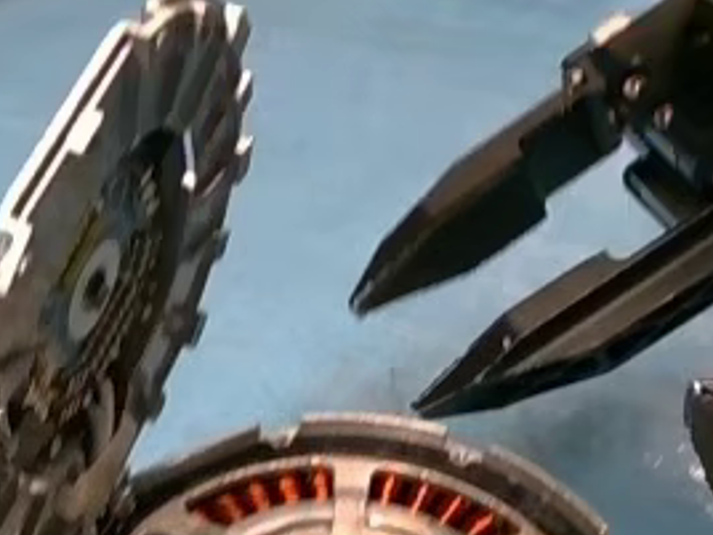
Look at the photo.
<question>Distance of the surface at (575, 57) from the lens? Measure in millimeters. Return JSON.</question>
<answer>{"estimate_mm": 224}</answer>
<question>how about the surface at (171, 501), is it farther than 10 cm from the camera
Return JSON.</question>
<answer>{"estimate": true}</answer>
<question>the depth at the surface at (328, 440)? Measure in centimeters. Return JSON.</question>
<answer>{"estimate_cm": 18.9}</answer>
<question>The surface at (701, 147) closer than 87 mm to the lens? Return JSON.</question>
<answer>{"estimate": false}</answer>
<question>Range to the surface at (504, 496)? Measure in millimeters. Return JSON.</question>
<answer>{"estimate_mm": 179}</answer>
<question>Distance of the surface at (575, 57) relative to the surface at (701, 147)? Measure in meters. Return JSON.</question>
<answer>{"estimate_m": 0.034}</answer>
